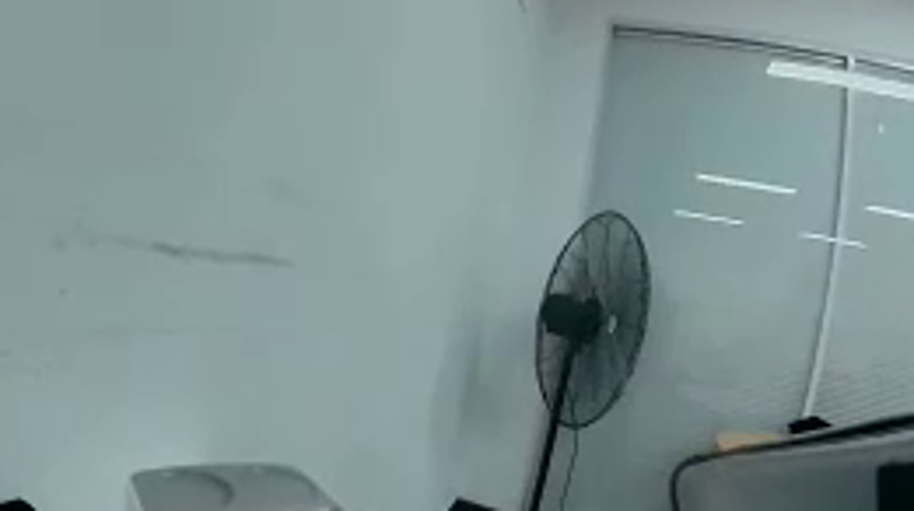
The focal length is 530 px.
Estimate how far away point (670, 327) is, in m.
2.103
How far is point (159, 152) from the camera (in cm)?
56.9
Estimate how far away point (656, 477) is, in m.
2.091
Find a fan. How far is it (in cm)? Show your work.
Pixel: (593, 313)
Endpoints: (536, 364), (627, 376)
Apparent span = sqrt((627 - 536)**2 + (376 - 364)**2) = 92 px
True span ~ 34.7 cm
Depth = focal length * true span / apparent span = 530 * 34.7 / 92 = 199.9 cm
